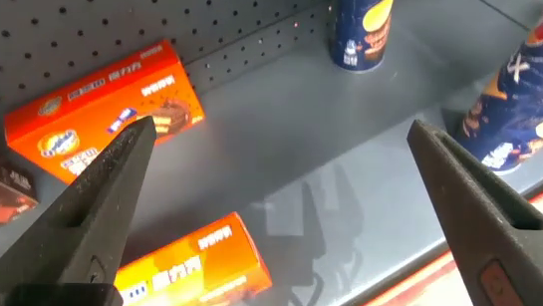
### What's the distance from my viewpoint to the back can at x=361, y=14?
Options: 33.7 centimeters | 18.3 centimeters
33.7 centimeters

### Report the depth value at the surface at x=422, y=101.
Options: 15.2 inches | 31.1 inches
15.2 inches

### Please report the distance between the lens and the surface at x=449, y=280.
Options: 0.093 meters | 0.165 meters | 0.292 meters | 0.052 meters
0.292 meters

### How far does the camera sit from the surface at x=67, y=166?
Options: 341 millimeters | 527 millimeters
341 millimeters

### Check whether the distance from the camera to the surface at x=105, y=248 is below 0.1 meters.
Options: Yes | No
Yes

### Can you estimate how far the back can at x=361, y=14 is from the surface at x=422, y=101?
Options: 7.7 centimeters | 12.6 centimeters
12.6 centimeters

